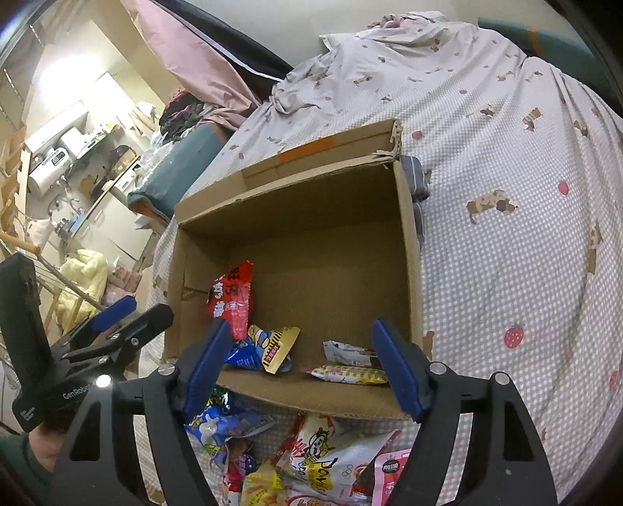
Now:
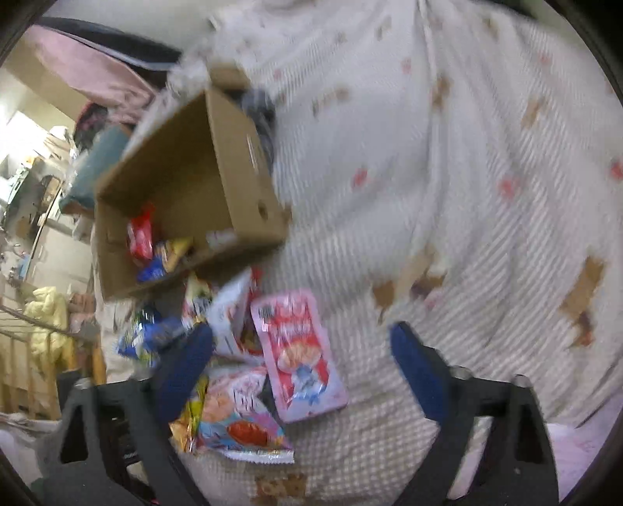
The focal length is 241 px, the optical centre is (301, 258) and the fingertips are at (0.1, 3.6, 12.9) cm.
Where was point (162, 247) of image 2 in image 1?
[264, 337]
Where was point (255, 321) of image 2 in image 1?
[375, 474]
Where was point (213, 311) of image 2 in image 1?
[338, 466]
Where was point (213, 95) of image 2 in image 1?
[402, 177]
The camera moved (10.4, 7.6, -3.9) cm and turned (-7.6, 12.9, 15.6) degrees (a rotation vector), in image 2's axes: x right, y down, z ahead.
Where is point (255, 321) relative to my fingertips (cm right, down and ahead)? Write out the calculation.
Match in image 1: (375, 474)
Lens distortion: too large to triangulate
Estimated depth: about 19.1 cm
Right of the camera: about -3.8 cm
Down from the camera: about 5.2 cm
Offset = (right, down, depth) - fingertips = (-3.8, 5.2, 19.1) - (0.1, 3.6, 12.9) = (-3.9, 1.6, 6.2) cm
Would closing now pinch that exact spot? no
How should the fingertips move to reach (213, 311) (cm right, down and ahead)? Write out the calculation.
Match in image 1: (338, 466)
Lens distortion: too large to triangulate
Estimated depth: about 18.6 cm
Right of the camera: about -7.3 cm
Down from the camera: about 4.3 cm
Offset = (right, down, depth) - fingertips = (-7.3, 4.3, 18.6) - (0.1, 3.6, 12.9) = (-7.4, 0.7, 5.7) cm
Would closing now pinch that exact spot? no
